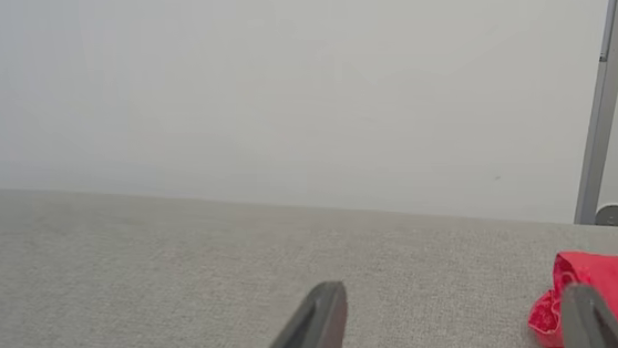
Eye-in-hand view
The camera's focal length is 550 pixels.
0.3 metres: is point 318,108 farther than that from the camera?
yes
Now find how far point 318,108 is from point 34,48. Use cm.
34.2 centimetres
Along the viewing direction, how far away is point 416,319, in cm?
31.1 centimetres
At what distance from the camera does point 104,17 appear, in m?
0.709 metres
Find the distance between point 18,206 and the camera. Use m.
0.530 metres
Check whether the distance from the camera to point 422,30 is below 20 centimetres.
no
